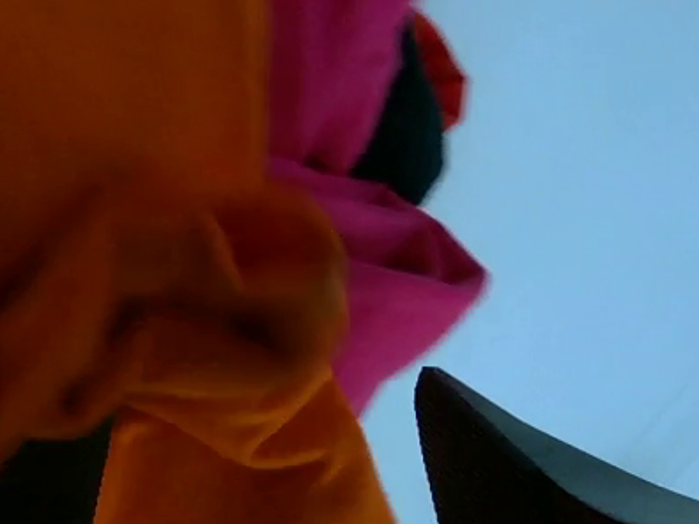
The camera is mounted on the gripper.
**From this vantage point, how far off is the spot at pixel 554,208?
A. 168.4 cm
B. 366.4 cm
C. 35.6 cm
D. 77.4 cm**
C

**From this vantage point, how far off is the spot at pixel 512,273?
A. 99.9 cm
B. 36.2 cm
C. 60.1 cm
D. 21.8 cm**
B

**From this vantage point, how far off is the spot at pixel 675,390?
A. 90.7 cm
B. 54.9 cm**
B

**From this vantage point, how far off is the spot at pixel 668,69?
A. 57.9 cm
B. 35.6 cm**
B

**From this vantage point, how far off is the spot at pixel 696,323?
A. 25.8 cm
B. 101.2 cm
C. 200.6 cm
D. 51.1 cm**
D

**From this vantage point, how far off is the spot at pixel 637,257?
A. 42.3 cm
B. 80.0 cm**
A

